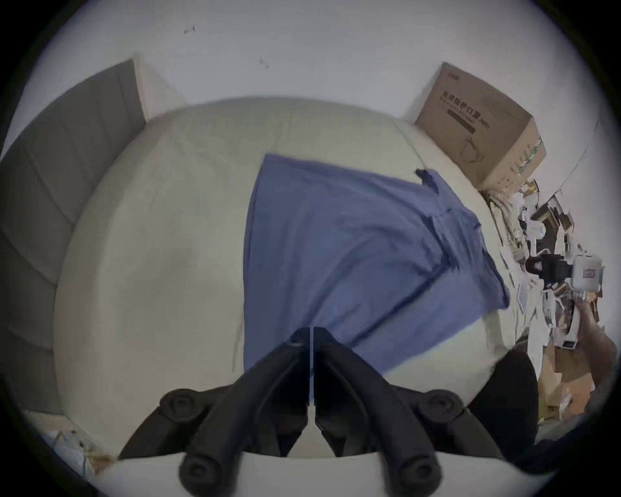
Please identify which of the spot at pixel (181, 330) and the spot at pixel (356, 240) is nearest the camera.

spot at pixel (181, 330)

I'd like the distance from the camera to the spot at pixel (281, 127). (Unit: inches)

18.6

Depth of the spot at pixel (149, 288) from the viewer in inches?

8.1

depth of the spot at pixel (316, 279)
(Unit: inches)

10.2

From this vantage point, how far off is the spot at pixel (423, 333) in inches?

9.5

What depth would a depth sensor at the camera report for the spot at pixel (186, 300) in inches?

8.3

